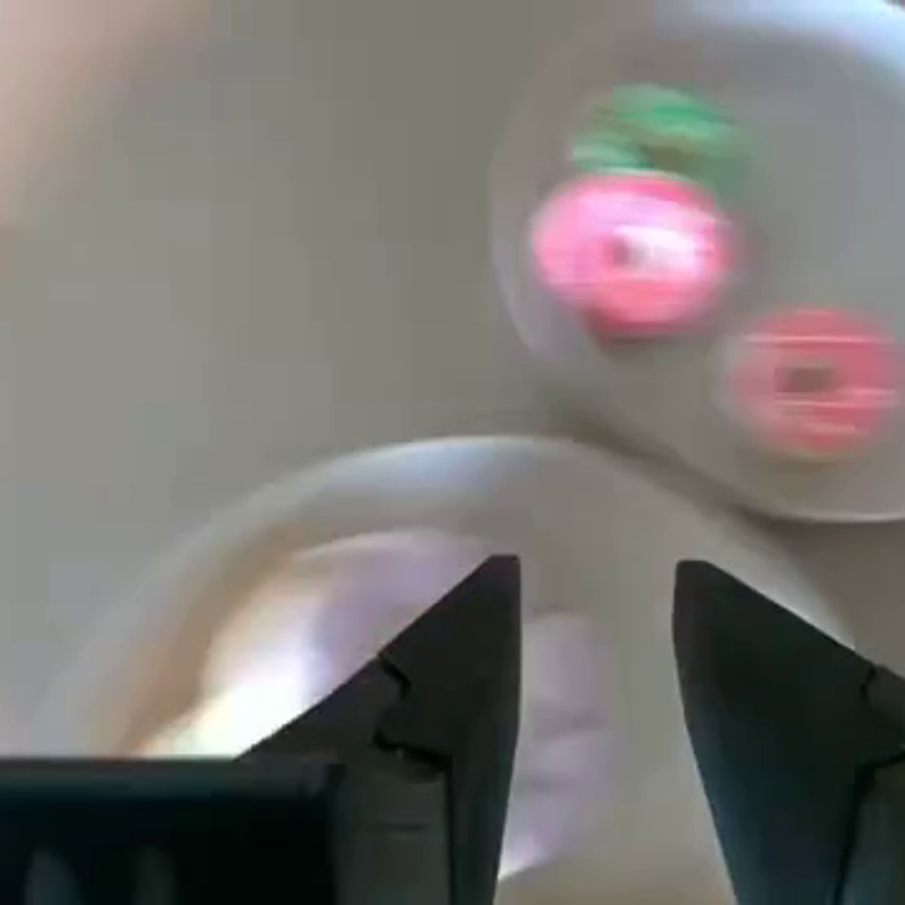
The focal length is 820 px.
1. Of the red mini donut at (815,363) or the pink mini donut at (629,227), which one would someone be wrong to call the one on the left in this photo?
[a] the pink mini donut [b] the red mini donut
b
2. If paint floods the photo upward from the bottom, does the red mini donut at (815,363) stay clear of it longer than the pink mini donut at (629,227)?
[a] yes [b] no
b
3. Viewed from the camera, which direction does the red mini donut at (815,363) move if it trades places with the pink mini donut at (629,227): right or left?
[a] left [b] right
a
